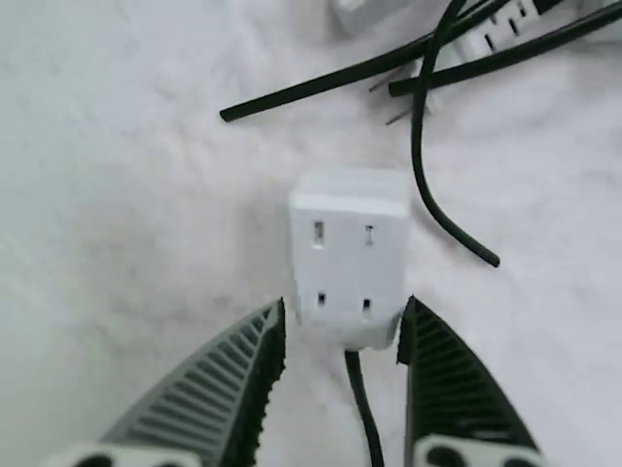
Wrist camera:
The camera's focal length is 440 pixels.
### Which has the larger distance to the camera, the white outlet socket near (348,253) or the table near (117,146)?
The table.

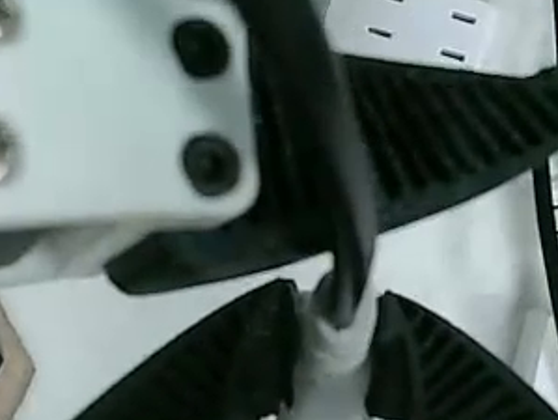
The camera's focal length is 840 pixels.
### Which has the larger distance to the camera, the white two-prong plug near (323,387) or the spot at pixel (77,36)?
The white two-prong plug near (323,387).

